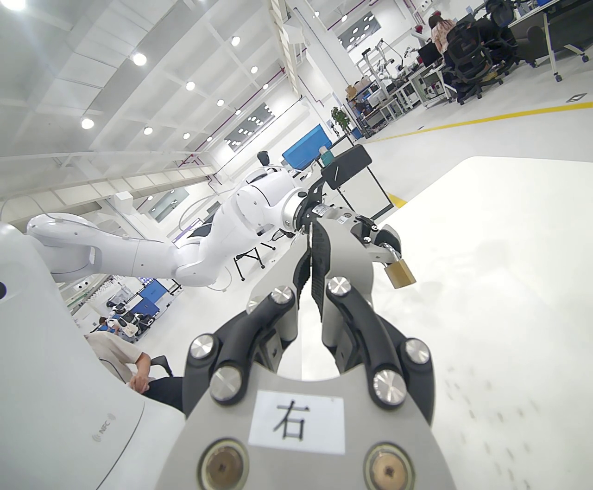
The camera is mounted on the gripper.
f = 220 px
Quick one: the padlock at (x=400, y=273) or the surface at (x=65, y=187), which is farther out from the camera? surface at (x=65, y=187)
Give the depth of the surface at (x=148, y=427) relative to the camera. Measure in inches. 12.5
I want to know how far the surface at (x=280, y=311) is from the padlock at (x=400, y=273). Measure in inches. 10.6
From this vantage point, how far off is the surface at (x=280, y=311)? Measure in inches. 3.2
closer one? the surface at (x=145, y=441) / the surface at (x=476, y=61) surface at (x=145, y=441)
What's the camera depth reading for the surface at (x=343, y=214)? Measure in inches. 13.3
